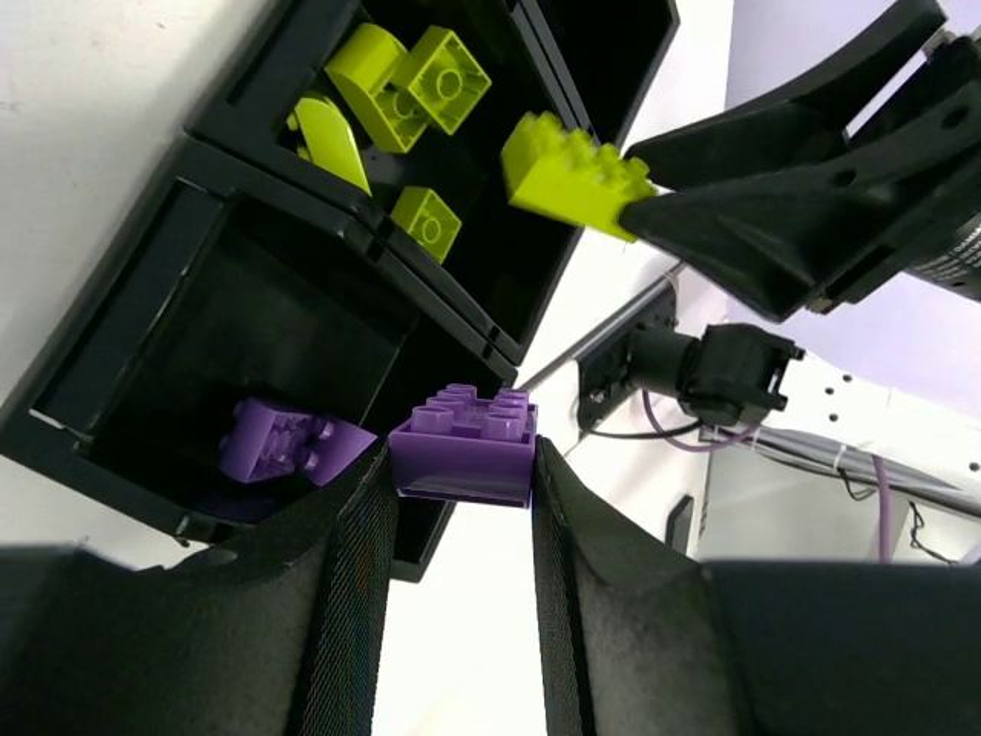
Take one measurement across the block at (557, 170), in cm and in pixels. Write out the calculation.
True span ≈ 5.5 cm
Edges: (505, 148), (630, 202)
Span in pixels = √((630 - 505)² + (202 - 148)²) = 136 px
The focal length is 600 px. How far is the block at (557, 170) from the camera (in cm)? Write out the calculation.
Depth = focal length · true span / span in pixels = 600 · 5.5 / 136 = 24.3 cm
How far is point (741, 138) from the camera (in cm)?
25.0
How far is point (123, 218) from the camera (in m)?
0.222
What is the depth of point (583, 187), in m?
0.235
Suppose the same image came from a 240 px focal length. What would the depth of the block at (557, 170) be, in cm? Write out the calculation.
Depth = focal length · true span / span in pixels = 240 · 5.5 / 136 = 9.7 cm
